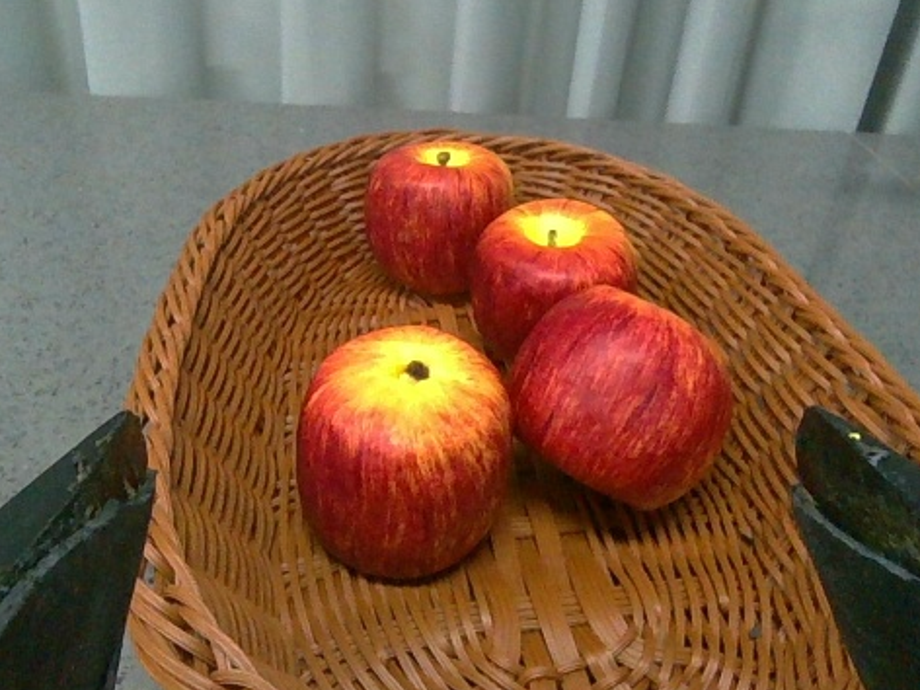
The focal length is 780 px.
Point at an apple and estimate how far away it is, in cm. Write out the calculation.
Position in the image: (402, 429)
Opposite edges: (404, 326), (404, 577)
Apparent size = 577 − 326 = 251 px
Real size ≈ 7.6 cm
Distance = focal length × real size / apparent size = 780 × 7.6 / 251 = 23.6 cm
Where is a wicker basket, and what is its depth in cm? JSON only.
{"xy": [593, 605], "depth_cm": 23.5}
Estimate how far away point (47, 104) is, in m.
0.65
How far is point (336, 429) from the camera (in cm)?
22.1
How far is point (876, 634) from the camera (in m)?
0.08
